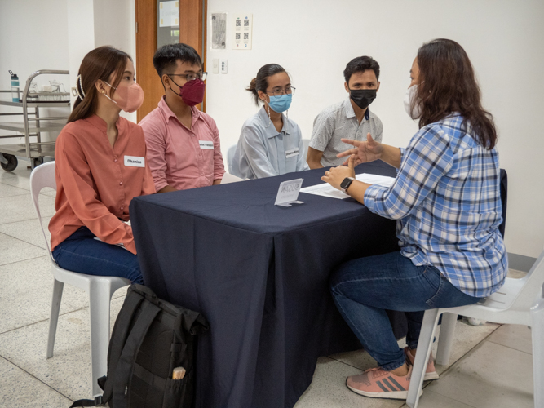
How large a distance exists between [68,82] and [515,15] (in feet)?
17.1

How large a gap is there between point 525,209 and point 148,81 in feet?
13.2

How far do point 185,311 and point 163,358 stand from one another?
0.14 metres

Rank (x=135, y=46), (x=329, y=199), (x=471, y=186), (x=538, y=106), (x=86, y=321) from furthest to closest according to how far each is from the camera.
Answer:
(x=135, y=46), (x=538, y=106), (x=86, y=321), (x=329, y=199), (x=471, y=186)

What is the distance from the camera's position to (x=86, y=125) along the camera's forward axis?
1751 millimetres

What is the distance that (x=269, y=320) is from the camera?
4.39 feet

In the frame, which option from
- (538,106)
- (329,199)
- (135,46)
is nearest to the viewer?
(329,199)

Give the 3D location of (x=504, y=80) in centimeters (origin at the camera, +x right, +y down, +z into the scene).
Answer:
(153, -82, 314)

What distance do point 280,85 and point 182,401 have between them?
1634mm

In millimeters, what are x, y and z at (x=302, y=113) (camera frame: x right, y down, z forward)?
(270, -806, 4262)

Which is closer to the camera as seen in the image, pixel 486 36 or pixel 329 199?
pixel 329 199

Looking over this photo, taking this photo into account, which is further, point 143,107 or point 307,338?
point 143,107

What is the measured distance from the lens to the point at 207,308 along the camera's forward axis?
141 cm

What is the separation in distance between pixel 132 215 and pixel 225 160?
3487 mm

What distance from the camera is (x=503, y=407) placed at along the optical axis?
1.70m

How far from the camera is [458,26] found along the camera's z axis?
10.9 ft

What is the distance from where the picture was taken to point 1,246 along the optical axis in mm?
3162

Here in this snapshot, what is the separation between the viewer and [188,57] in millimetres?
2287

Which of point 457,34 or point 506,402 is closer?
point 506,402

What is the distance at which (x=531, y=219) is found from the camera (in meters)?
3.15

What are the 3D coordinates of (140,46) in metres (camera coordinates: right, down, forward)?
(-1.45, -1.74, 5.27)

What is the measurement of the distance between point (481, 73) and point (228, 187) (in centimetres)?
233

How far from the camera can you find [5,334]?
81.0 inches
